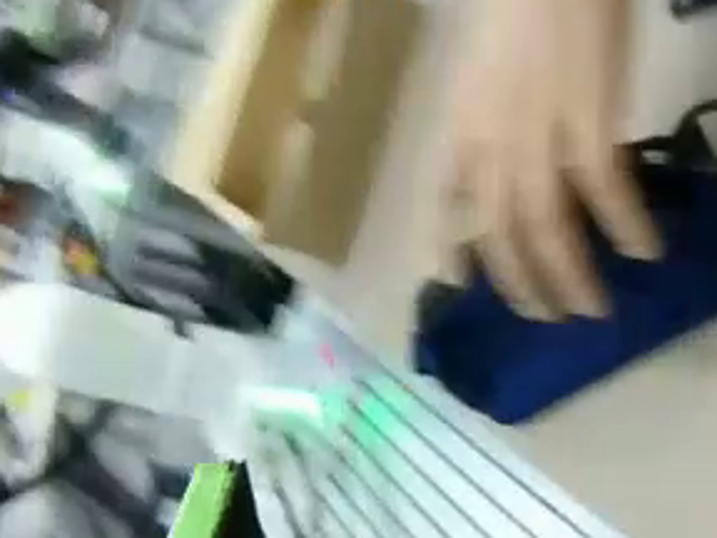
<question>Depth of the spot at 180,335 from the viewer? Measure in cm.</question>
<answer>104.3 cm.</answer>
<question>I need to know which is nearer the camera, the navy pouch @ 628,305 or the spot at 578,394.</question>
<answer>The navy pouch @ 628,305.</answer>
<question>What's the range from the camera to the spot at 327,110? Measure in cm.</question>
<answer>76.0 cm.</answer>
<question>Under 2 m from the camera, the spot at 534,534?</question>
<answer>Yes.</answer>
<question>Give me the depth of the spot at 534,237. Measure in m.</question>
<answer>0.380 m.</answer>
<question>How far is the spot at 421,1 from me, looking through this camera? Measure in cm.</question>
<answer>79.1 cm.</answer>
